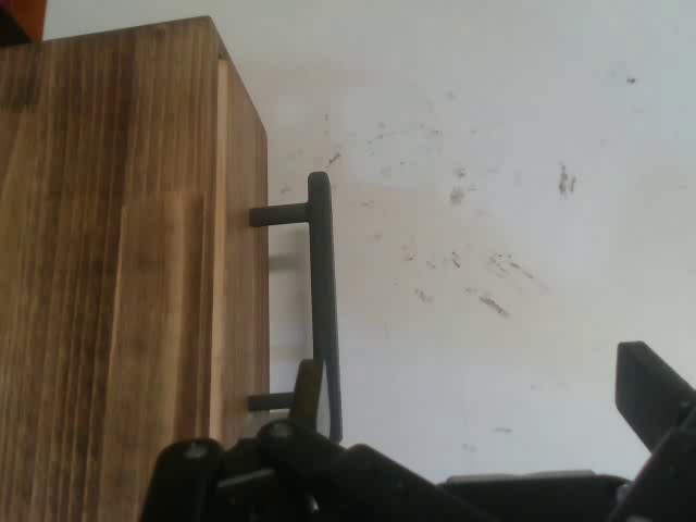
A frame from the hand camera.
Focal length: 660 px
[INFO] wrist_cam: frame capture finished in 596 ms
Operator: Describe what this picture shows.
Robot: A black gripper reaches toward a brown wooden box-like piece with a dark bar handle, above a pale surface with scuff marks.
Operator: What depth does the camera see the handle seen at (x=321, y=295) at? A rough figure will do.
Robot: 43 centimetres
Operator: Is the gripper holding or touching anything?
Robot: One gripper finger is right by the dark bar handle and may be touching it, but the gripper is open and isn't gripping anything.
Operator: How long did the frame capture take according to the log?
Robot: The frame capture took 596 ms.
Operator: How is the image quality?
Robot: The picture is a bit soft and grainy, with a bright background and a dark gripper.
